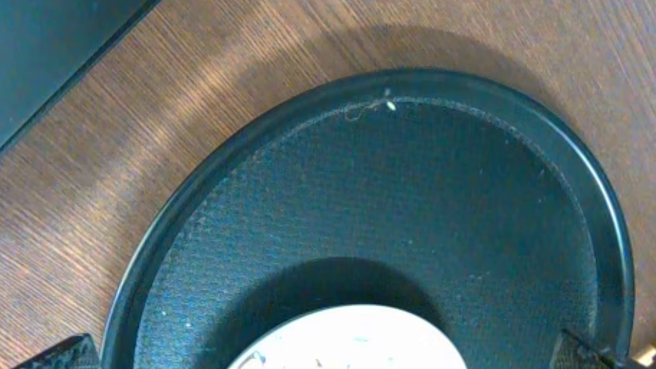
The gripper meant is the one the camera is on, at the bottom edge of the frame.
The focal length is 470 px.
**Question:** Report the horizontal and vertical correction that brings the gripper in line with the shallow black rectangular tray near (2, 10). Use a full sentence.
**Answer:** Centering the claw on the shallow black rectangular tray near (2, 10) means moving it 14.8 cm to the left and 5.4 cm up.

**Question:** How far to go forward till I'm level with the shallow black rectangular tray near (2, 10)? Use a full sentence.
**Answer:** Along the gripper's pointing direction, the shallow black rectangular tray near (2, 10) lies ahead of the fingertips by 15.2 cm.

